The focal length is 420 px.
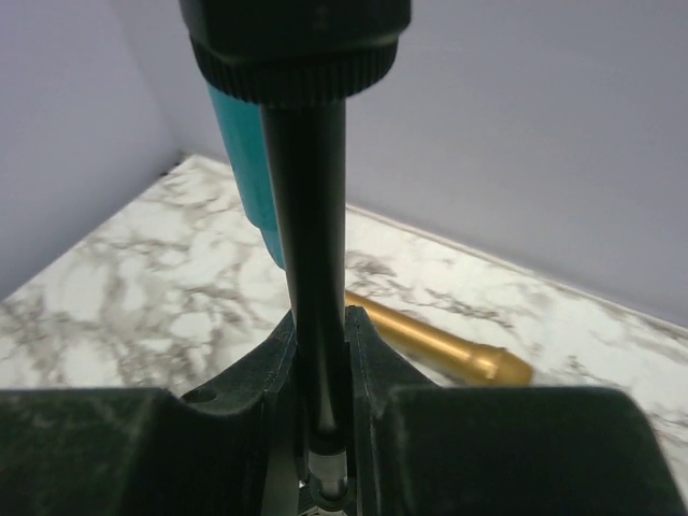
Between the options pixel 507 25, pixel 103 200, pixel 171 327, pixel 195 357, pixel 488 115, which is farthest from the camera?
pixel 103 200

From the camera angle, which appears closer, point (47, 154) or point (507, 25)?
point (507, 25)

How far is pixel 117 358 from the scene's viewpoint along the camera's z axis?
1.566 ft

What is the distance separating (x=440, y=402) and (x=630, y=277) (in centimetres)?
49.1

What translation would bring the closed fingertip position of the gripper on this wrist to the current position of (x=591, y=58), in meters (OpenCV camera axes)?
(0.192, -0.172, 0.167)

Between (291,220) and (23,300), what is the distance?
643 mm

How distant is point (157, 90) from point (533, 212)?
23.51 inches

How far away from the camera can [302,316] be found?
9.0 cm

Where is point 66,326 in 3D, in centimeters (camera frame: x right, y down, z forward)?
(-34.7, 8.1, 51.6)

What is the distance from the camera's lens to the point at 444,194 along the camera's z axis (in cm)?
49.7

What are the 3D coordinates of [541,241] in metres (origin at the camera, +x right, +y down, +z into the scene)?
(0.215, -0.021, 0.465)

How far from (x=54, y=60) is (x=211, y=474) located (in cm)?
69.5

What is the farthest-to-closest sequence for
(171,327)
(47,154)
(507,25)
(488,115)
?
(47,154)
(171,327)
(488,115)
(507,25)

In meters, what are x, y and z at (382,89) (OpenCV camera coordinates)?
(0.037, -0.179, 0.442)

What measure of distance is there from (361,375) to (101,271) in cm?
59.4

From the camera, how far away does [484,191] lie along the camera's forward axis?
0.462 meters

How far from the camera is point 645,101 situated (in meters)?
0.315

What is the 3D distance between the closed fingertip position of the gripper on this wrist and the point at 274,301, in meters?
0.367

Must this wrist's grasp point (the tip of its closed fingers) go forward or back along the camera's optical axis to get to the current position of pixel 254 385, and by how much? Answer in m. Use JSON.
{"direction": "back", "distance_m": 0.069}

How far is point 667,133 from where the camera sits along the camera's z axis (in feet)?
1.058

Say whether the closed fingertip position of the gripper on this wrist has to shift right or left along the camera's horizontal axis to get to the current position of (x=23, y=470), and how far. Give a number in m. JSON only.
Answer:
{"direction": "left", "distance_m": 0.017}

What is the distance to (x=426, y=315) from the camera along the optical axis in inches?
18.51

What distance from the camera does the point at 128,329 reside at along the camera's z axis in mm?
503

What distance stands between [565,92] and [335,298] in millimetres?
347

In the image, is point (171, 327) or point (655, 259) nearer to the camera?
point (655, 259)

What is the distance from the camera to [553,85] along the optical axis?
13.56 inches

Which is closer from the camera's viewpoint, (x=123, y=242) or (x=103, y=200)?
(x=123, y=242)
